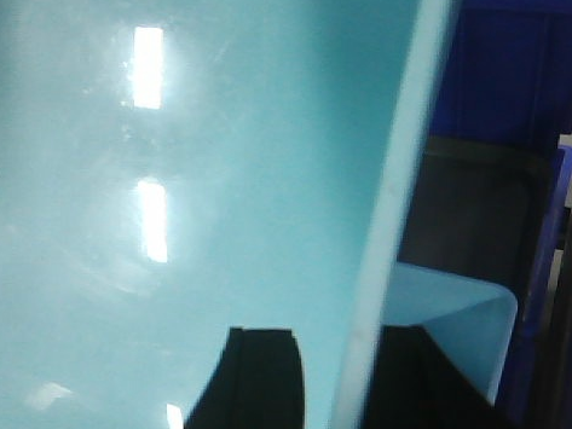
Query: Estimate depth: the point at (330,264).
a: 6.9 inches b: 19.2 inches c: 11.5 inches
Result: a: 6.9 inches
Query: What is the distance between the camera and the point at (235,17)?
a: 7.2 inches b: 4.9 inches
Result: a: 7.2 inches
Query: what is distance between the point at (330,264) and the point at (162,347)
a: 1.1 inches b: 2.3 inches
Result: b: 2.3 inches
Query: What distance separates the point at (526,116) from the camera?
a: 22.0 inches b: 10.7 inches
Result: a: 22.0 inches
